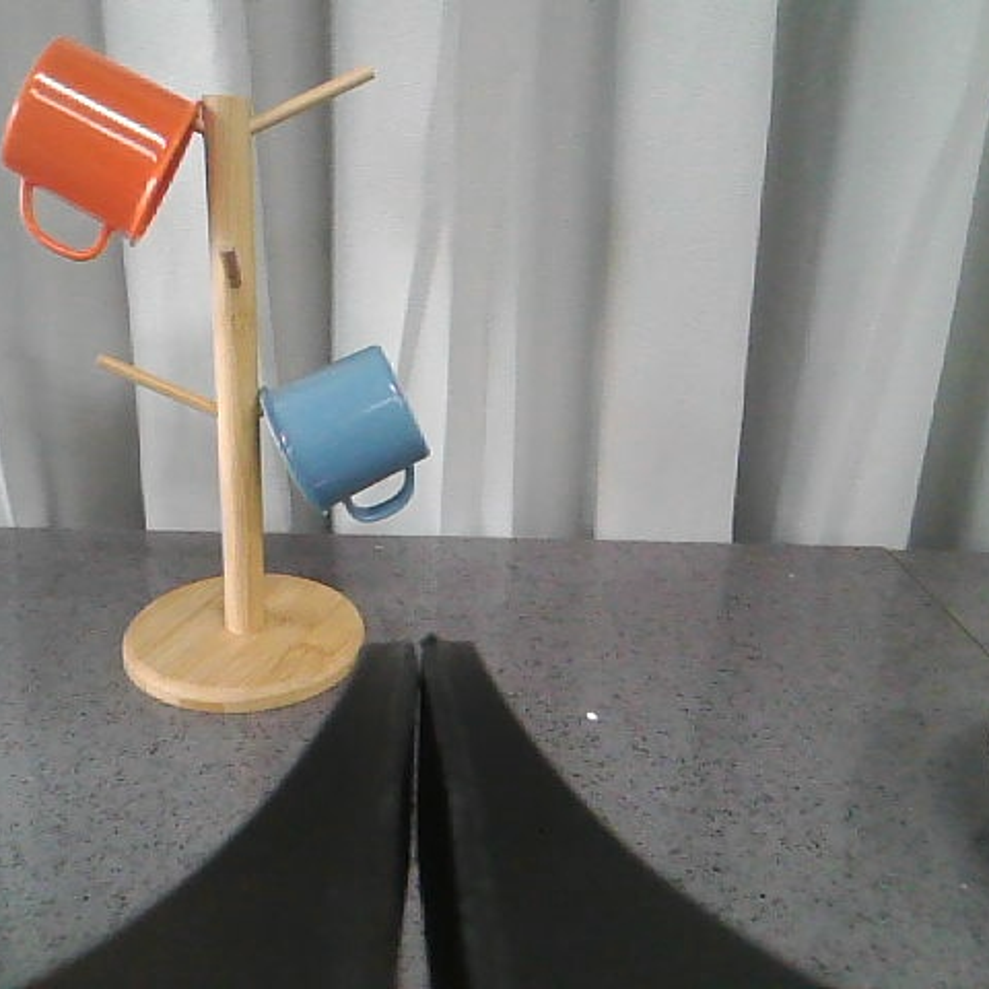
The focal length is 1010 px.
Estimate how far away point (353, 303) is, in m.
0.654
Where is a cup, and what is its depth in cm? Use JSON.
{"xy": [97, 134], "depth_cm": 43.4}
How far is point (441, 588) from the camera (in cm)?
63.7
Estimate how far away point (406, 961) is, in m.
0.368
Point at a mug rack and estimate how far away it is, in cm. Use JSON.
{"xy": [240, 639], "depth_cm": 55.3}
